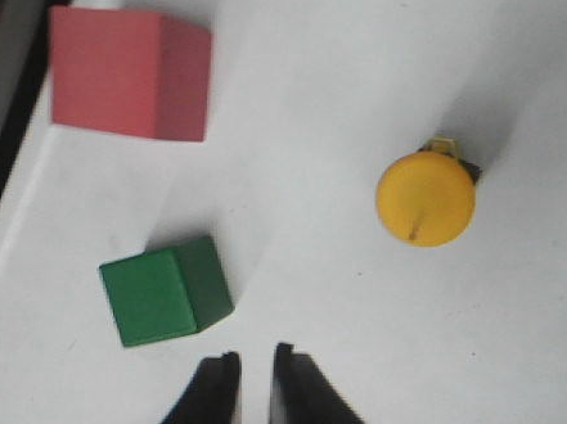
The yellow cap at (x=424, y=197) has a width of 1.4 in.
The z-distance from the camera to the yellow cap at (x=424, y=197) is 9.5 in.
